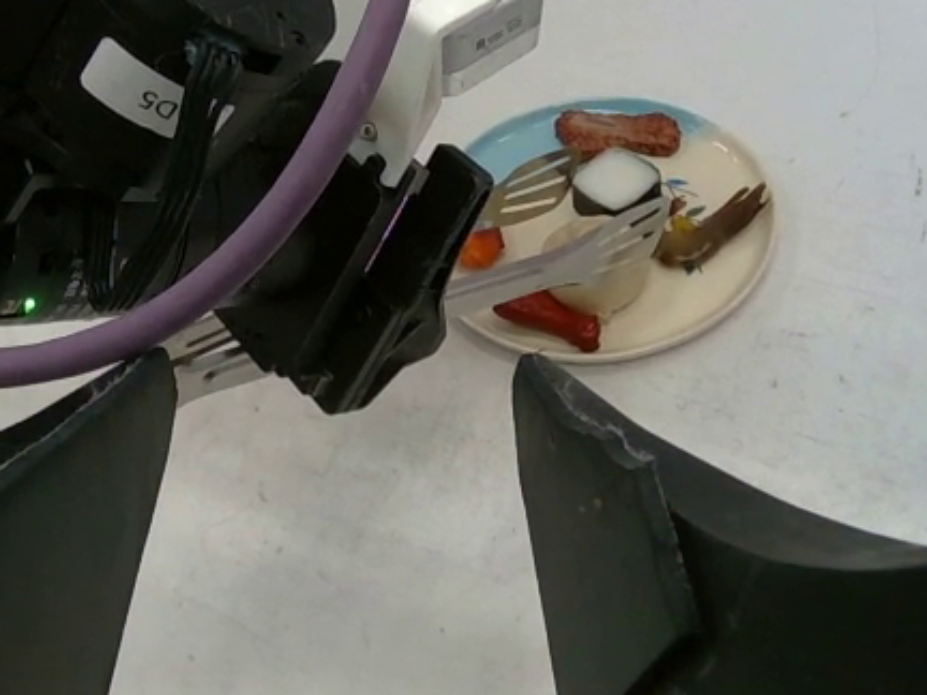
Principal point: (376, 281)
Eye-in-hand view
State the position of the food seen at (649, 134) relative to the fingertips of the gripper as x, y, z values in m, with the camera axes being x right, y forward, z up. [0.180, 0.385, 0.110]
